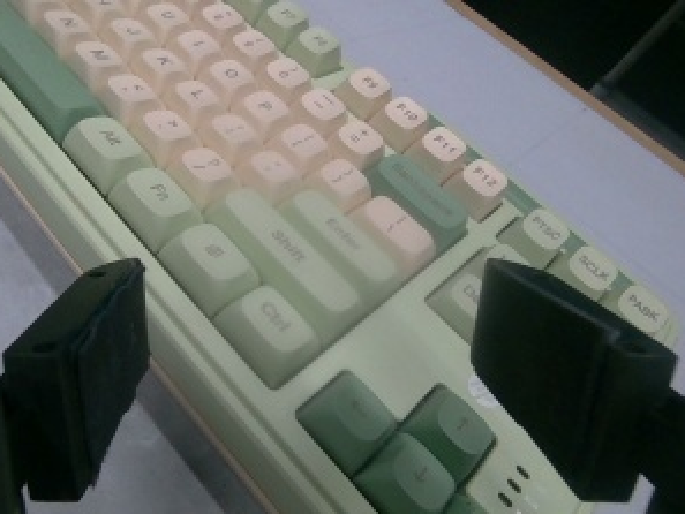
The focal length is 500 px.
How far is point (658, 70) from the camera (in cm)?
128.3
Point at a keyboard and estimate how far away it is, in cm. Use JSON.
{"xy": [206, 150], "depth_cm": 15.0}
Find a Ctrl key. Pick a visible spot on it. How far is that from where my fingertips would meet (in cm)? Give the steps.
Where the fingertips would meet: at (310, 305), depth ≈ 11.2 cm
Ctrl key: at (259, 323), depth ≈ 12.1 cm
Forward = object depth - fingertip depth = 12.1 - 11.2 = 0.9 cm
Right of the fingertips ≈ -1.2 cm
Down from the fingertips ≈ 0.5 cm
Straight-line distance = sqrt(forward^2 + right^2 + down^2) = sqrt(0.9^2 + (-1.2)^2 + 0.5^2) = 1.6 cm
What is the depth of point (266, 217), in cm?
14.2
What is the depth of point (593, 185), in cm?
29.1
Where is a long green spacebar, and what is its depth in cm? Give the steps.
Position in the image: (40, 77)
Opposite edges: (0, 74), (41, 40)
Span in the image = sqrt((41 - 0)^2 + (74 - 40)^2) = 53 px
Actual span ≈ 1.7 cm
Distance from the camera = focal length * actual span / span in the image = 500 * 1.7 / 53 = 16.0 cm
